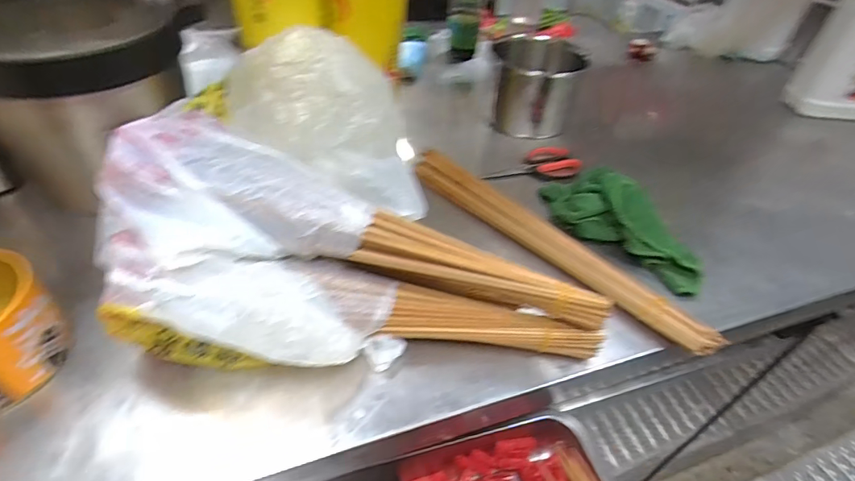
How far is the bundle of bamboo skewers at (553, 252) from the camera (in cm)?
51.7
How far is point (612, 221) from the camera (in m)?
0.495
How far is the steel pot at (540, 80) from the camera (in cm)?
71.4
